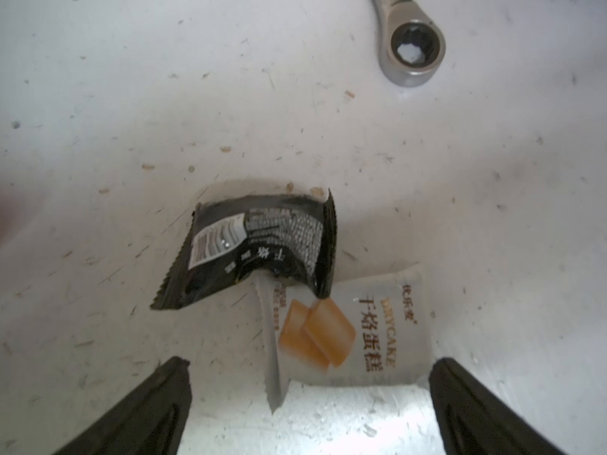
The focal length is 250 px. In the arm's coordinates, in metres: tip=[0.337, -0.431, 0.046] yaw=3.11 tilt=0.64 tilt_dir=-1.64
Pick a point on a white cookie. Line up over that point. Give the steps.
White cookie: at (354, 334)
Going straight down, the gripper lands at: (311, 357)
Offset right in the image ≈ 0.020 m
Offset up in the image ≈ 0.009 m
Image right, in the arm's axes = (cos(yaw), sin(yaw)) = (cos(3.11), sin(3.11)) = (-1.000, 0.032)
Image up, in the arm's axes = (-sin(yaw), cos(yaw)) = (-0.032, -1.000)
Move = offset right × image right + offset up × image up = 0.020 × (-1.000, 0.032) + 0.009 × (-0.032, -1.000) = (-0.020, -0.008) m
New position = tip + move = (0.337, -0.431) + (-0.020, -0.008) = (0.317, -0.439) m
Length of the move = √((-0.020)² + (-0.008)²) = 0.022 m
Lined up before the move (within 0.02 m)? 0.022 ≥ 0.02, so no
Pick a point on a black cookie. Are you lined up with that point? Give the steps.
Black cookie: at (252, 256)
Going straight down, the gripper lands at: (311, 357)
Offset right in the image ≈ -0.025 m
Offset up in the image ≈ 0.040 m
Image right, in the arm's axes = (cos(yaw), sin(yaw)) = (cos(3.11), sin(3.11)) = (-1.000, 0.032)
Image up, in the arm's axes = (-sin(yaw), cos(yaw)) = (-0.032, -1.000)
Move = offset right × image right + offset up × image up = -0.025 × (-1.000, 0.032) + 0.040 × (-0.032, -1.000) = (0.024, -0.041) m
New position = tip + move = (0.337, -0.431) + (0.024, -0.041) = (0.361, -0.472) m
Length of the move = √(0.024² + (-0.041)²) = 0.048 m
Lined up (within 0.02 m)? 0.048 ≥ 0.02, so no
